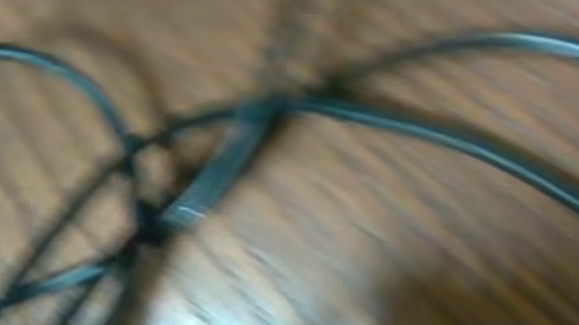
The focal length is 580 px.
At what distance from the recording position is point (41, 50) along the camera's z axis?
177mm

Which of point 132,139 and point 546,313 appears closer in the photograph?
point 546,313

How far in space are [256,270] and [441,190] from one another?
0.047 m

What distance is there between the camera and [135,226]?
15.4cm

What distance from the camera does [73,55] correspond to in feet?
0.567

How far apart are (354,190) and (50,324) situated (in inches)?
3.69

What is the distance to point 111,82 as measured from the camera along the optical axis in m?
0.167

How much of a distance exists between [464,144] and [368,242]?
0.030 metres

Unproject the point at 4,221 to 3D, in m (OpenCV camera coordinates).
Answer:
(-0.088, 0.018, 0.168)

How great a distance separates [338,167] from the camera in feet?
0.467

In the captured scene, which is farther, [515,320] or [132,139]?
[132,139]

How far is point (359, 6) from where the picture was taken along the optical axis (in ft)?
0.491

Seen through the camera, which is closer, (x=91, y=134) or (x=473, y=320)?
(x=473, y=320)

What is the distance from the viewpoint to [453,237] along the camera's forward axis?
5.18 inches

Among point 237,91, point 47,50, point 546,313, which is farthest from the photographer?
point 47,50

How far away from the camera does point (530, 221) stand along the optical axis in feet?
0.420

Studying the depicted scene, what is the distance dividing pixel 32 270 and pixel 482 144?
0.414ft

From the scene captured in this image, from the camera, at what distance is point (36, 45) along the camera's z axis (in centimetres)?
17.8

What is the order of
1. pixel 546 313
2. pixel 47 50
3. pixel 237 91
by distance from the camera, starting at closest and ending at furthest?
pixel 546 313 → pixel 237 91 → pixel 47 50

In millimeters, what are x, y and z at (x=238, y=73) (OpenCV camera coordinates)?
(-14, -23, 155)

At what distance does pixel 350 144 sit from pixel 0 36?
4.81 inches

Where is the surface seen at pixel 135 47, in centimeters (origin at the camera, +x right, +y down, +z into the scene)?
(-4.5, -3.3, 16.7)
